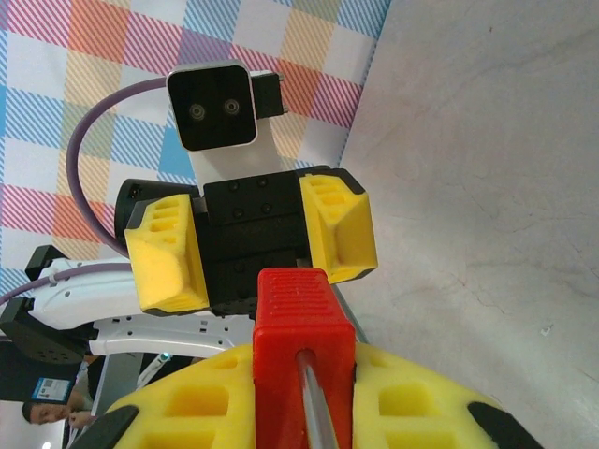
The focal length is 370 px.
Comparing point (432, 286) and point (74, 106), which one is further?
point (74, 106)

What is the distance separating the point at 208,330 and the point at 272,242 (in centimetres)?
30.3

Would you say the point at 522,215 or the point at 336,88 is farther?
the point at 336,88

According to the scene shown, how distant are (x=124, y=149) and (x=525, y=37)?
2.103ft

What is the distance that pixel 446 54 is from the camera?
17.48 inches

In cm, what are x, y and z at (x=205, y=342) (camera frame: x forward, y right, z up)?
(45.8, -11.2, -14.6)

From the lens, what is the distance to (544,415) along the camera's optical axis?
0.25 metres

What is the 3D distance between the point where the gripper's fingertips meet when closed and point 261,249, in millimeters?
119

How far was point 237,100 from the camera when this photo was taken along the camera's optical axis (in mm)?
190

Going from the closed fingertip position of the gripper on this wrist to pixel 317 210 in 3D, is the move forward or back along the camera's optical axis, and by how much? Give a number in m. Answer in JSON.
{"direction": "forward", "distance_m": 0.060}

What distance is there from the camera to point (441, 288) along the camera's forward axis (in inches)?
14.75

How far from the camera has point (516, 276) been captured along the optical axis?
29.2cm

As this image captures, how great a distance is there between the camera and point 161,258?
132 millimetres

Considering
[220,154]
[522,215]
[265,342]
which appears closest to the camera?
[265,342]

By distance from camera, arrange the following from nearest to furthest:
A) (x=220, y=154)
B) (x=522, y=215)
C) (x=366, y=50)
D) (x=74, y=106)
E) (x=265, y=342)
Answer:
(x=265, y=342)
(x=220, y=154)
(x=522, y=215)
(x=74, y=106)
(x=366, y=50)

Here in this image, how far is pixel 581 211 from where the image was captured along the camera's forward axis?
25.2 cm

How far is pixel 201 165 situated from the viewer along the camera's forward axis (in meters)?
0.21

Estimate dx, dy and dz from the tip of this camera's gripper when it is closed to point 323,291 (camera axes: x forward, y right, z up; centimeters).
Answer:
(0.0, 0.6, 1.8)

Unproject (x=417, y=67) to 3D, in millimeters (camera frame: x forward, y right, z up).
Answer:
(506, 170, 219)

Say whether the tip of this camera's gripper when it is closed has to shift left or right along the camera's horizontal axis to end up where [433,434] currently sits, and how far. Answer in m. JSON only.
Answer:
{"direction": "right", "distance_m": 0.020}

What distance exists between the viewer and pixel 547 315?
26.1 centimetres

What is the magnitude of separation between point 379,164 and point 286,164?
24.7 centimetres

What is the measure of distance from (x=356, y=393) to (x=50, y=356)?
18.22 inches

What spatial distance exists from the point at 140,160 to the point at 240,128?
575mm

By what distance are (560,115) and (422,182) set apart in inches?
6.77

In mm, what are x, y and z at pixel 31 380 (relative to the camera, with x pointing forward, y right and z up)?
(837, -606, -355)

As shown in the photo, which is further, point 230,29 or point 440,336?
point 230,29
